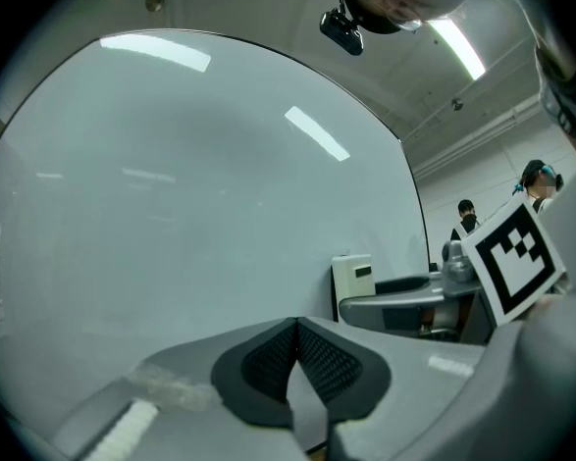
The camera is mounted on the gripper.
distance camera pixel (174, 272)
Reply in plain English. Pixel (174, 272) appears at a camera distance of 4.1 inches.
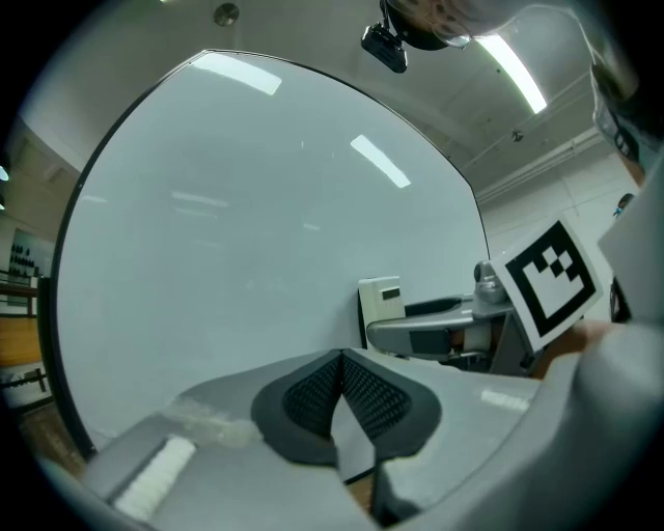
distance camera pixel (360, 173)
Reply in plain English. Pixel (360, 173) appears at a camera distance of 10.0 inches.
